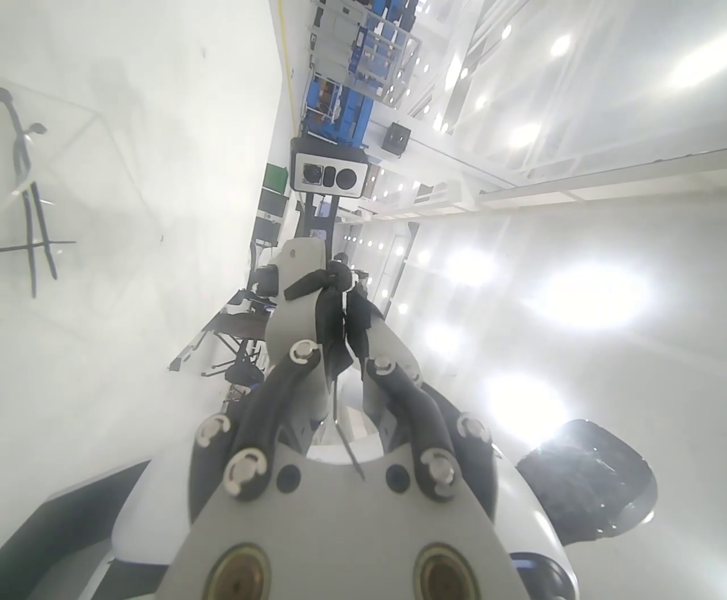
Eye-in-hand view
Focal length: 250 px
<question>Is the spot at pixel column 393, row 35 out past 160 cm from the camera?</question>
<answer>Yes.</answer>
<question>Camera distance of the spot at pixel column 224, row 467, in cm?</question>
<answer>6.5 cm or so.</answer>
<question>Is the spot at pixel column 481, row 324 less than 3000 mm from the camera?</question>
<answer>No.</answer>
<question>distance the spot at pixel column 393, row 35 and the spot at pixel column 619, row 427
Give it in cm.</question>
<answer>It comes to 628.1 cm.</answer>
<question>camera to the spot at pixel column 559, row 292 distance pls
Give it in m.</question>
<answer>Roughly 3.860 m.</answer>
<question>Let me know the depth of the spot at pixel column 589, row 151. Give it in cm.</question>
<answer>Looks like 360.5 cm.</answer>
